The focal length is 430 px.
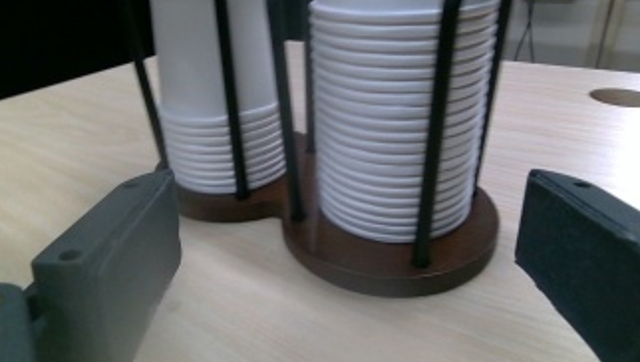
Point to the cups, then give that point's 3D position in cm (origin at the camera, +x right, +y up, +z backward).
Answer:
[406,76], at (3.1, 3.8, -15.4)

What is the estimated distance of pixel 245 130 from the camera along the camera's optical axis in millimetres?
222

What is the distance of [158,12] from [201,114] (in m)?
0.054

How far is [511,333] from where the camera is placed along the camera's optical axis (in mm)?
164

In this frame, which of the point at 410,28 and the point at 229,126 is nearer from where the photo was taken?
the point at 410,28

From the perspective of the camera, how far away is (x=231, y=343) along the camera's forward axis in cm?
16.4

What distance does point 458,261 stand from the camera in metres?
0.181

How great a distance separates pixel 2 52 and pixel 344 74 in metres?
0.816

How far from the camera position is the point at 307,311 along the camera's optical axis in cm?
17.7

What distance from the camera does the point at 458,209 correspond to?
0.635 feet

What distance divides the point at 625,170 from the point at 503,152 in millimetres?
68

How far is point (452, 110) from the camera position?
16.4cm

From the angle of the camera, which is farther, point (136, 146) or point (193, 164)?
point (136, 146)

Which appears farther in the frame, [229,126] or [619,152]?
[619,152]

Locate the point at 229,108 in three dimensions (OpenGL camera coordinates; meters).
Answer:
(-0.044, 0.035, -0.207)

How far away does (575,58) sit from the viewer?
139.2 centimetres

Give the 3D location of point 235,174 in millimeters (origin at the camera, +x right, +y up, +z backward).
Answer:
(-44, 4, -225)

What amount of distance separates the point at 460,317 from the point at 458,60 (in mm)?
97
